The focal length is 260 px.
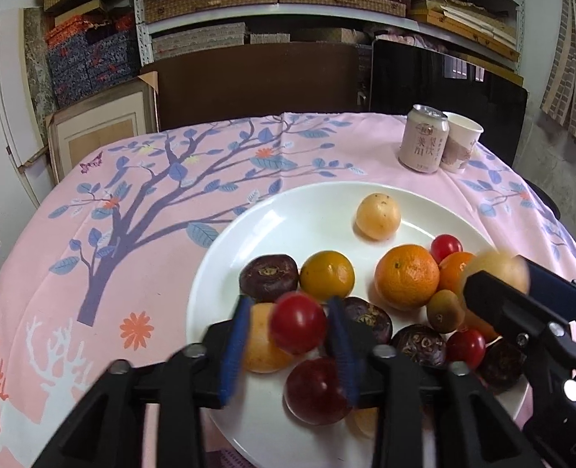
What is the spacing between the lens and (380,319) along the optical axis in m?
0.147

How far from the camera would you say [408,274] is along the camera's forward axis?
0.495 ft

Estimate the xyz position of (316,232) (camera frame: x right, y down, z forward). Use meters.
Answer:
(0.025, -0.001, 0.228)

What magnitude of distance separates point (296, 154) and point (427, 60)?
2.930ft

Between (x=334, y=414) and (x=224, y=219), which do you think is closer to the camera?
(x=334, y=414)

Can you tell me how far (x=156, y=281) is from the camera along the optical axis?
199 mm

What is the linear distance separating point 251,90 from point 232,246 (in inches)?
36.24

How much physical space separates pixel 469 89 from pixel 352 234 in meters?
1.155

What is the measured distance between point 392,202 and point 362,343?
165mm

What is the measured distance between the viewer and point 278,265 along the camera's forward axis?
0.172 m

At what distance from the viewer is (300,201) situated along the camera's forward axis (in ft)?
0.756

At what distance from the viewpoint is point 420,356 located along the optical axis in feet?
0.400

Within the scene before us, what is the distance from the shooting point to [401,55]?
746mm

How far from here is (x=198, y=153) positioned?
0.367 meters

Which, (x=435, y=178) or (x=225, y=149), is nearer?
(x=435, y=178)

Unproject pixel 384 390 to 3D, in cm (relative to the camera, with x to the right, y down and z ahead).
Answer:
(2.7, 4.4, 6.0)

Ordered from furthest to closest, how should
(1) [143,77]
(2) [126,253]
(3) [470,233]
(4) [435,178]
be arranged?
(1) [143,77], (4) [435,178], (2) [126,253], (3) [470,233]

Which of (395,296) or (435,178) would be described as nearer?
(395,296)

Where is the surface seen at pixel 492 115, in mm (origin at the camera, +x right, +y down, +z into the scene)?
(1010, -598, 872)

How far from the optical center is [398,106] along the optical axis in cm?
88.2

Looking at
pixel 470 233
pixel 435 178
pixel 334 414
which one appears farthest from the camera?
pixel 435 178

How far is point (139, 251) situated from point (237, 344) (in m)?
0.188

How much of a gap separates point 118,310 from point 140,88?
99.8cm
